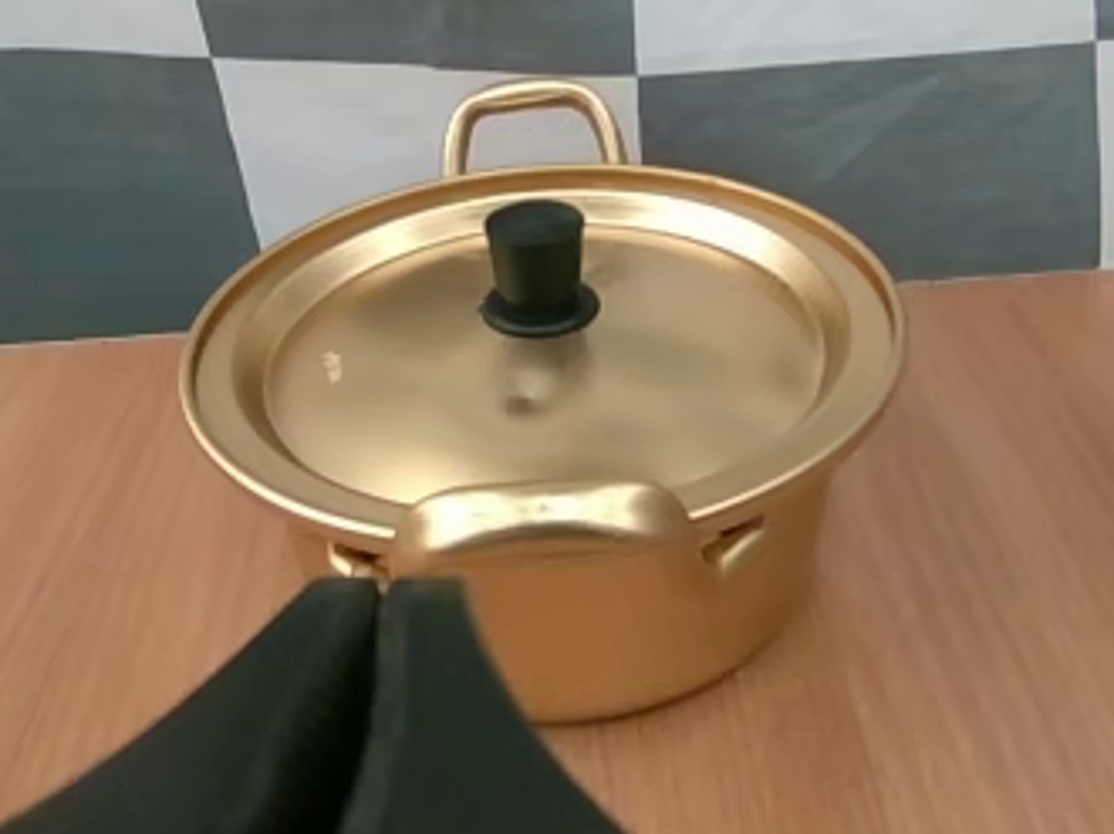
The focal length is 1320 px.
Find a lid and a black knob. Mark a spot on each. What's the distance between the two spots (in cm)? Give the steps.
Lid: pixel (616, 319), depth ~ 31.5 cm
Black knob: pixel (541, 298), depth ~ 30.7 cm
Offset in the image plane ~ 1.8 cm
Depth offset = 31.5 - 30.7 = 0.8 cm
Total distance = sqrt(offset in the image plane**2 + depth offset**2) = sqrt(1.8**2 + 0.8**2) = 2.0 cm
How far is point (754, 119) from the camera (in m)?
0.46
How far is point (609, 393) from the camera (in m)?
0.29
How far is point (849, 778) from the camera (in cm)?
27.6
